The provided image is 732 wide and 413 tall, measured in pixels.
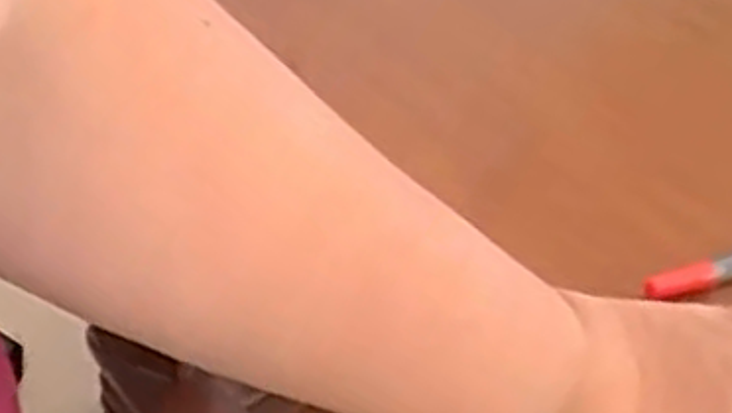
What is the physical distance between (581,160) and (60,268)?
0.23m

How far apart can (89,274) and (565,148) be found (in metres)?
0.23

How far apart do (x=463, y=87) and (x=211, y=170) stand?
0.22 m

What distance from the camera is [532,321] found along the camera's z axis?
12.71 inches

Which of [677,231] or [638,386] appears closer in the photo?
[638,386]

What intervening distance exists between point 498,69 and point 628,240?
101 millimetres

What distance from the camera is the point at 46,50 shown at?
0.880ft

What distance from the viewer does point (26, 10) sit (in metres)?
0.26

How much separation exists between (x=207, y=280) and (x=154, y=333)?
0.04 m

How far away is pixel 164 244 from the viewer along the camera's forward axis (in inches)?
11.25

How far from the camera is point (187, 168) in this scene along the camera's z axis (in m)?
0.28

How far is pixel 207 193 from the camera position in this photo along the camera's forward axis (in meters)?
0.28

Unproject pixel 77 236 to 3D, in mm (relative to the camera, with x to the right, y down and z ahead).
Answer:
(-72, 8, 286)

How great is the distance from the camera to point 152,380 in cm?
79.6

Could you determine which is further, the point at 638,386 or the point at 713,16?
the point at 713,16

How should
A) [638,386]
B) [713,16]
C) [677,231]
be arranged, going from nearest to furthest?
[638,386], [677,231], [713,16]

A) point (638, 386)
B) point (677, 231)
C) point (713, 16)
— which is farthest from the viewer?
point (713, 16)

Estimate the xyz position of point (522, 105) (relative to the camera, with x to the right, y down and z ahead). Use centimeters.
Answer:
(6.6, -4.3, 48.7)

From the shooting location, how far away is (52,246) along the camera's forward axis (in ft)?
0.95

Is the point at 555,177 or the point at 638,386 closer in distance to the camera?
the point at 638,386

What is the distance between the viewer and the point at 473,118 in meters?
0.48

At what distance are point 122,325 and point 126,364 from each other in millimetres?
502

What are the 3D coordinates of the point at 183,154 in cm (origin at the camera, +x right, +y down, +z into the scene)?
(-4.5, -1.3, 28.4)
